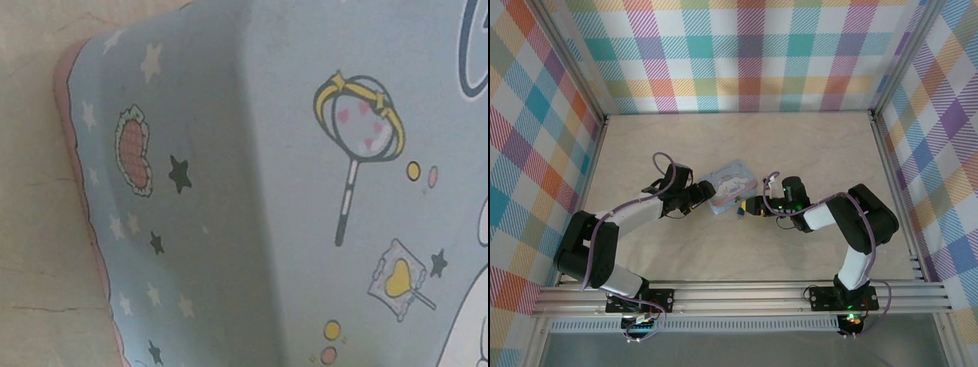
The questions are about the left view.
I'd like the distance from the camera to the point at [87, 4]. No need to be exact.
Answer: 124 mm
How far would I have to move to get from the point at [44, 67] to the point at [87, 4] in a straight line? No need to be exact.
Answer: 20 mm
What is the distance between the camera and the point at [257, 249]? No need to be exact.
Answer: 70 mm
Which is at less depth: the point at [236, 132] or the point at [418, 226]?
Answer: The point at [236, 132]
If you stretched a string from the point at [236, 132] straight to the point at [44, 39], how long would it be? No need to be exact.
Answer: 75 mm
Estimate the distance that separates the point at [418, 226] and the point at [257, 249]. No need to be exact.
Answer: 35 mm
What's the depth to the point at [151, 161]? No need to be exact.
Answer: 87 mm
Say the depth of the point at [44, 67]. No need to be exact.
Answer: 118 mm
